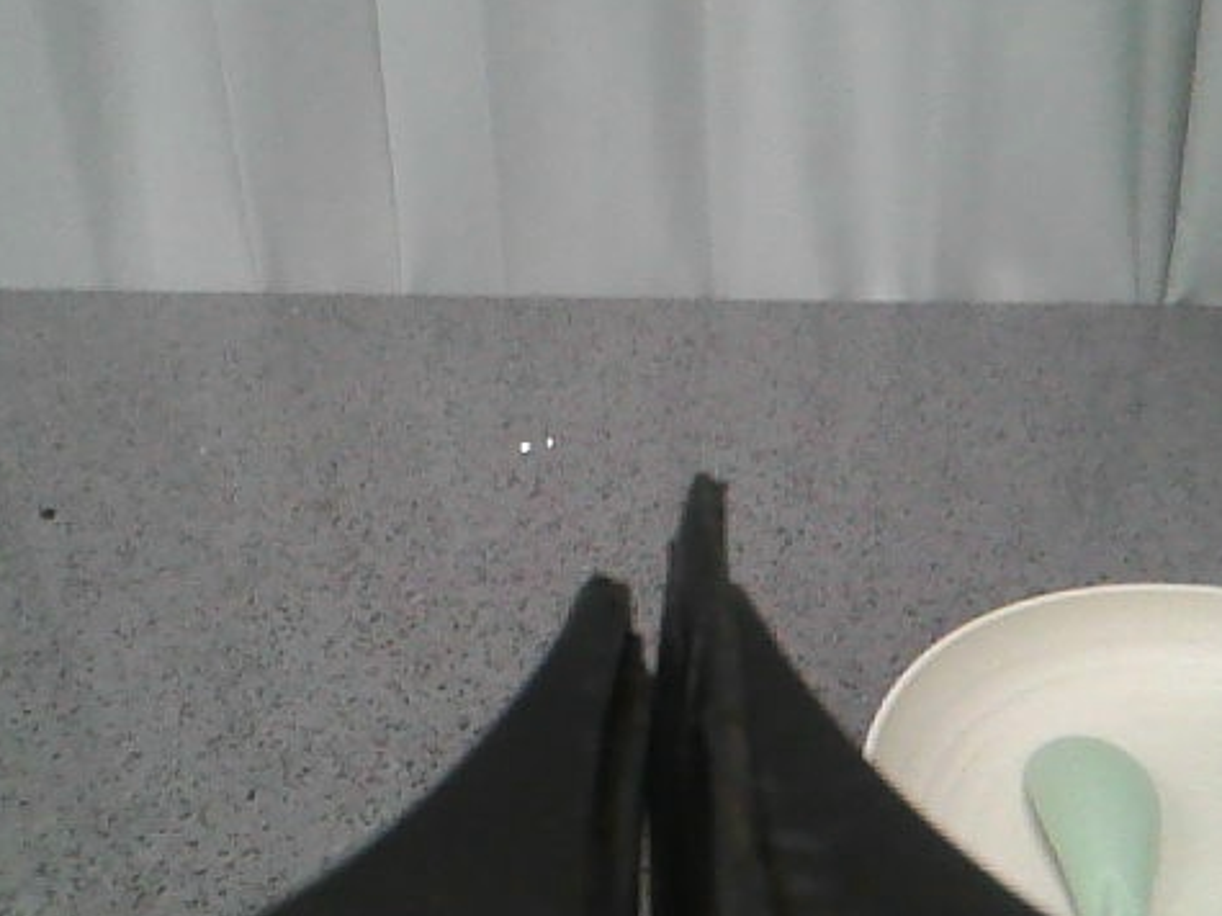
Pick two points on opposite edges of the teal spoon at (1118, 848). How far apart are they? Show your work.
Physical size ≈ 3.0 cm
Edge pixels: (1061, 871), (1156, 833)
Apparent size = sqrt((1156 - 1061)^2 + (871 - 833)^2) = 102 px
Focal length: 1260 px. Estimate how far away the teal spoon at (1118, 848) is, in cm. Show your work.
Depth = focal length * physical size / apparent size = 1260 * 3.0 / 102 = 37.1 cm
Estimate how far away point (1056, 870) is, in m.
0.36
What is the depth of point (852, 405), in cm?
62.3
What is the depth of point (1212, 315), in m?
0.71
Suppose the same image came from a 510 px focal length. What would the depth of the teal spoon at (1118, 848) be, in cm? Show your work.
Depth = focal length * physical size / apparent size = 510 * 3.0 / 102 = 15.0 cm
